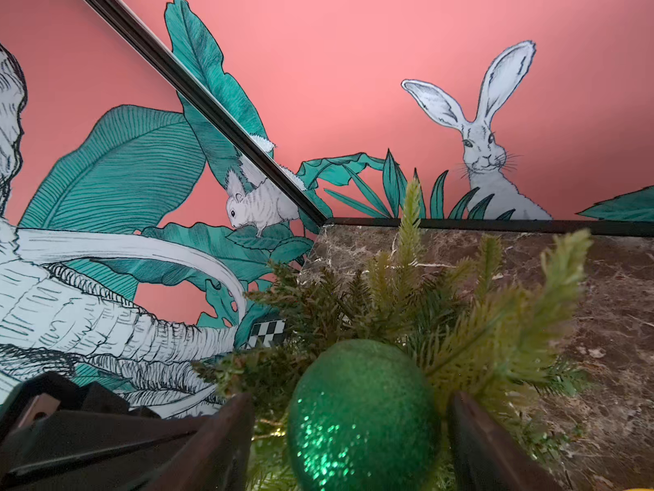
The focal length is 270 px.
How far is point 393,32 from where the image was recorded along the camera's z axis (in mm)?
357

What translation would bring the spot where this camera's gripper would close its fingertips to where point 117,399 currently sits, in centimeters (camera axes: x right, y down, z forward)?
(-11.8, 2.3, 5.8)

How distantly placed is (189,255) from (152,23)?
437 mm

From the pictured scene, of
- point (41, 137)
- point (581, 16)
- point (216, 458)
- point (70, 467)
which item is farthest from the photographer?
point (41, 137)

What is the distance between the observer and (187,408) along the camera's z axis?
0.70 m

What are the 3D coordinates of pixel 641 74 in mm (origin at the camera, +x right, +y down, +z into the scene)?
(318, -162, 259)

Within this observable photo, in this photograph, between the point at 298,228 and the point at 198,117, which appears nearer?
the point at 198,117

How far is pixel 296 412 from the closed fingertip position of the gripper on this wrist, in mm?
17

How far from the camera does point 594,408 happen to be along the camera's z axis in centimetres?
30.4

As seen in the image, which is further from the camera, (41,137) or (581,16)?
(41,137)

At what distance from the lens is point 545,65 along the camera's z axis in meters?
0.30

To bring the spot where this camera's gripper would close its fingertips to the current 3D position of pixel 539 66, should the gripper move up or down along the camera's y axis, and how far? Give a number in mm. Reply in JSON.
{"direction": "up", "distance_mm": 243}

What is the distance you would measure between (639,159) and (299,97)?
0.52 metres

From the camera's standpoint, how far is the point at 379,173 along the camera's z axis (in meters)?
0.59

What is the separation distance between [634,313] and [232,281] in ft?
2.54

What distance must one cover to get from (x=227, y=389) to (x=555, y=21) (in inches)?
16.18

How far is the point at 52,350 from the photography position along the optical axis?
0.54m

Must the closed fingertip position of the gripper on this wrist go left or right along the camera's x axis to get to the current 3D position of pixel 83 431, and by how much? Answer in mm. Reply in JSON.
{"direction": "left", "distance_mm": 101}

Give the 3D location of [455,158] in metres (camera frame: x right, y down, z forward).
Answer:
(0.223, -0.140, 0.462)

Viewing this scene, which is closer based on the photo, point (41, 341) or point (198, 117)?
point (41, 341)

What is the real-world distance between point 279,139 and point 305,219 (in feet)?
0.91

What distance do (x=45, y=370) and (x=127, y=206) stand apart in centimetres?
31.3

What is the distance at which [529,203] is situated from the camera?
45.6 centimetres

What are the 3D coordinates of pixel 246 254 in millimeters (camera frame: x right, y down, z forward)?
(-217, 24, 775)

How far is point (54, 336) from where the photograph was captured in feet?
1.77

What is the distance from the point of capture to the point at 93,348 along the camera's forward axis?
0.58m

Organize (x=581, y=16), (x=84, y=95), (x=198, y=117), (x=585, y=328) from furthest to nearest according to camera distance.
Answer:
(x=198, y=117), (x=84, y=95), (x=585, y=328), (x=581, y=16)
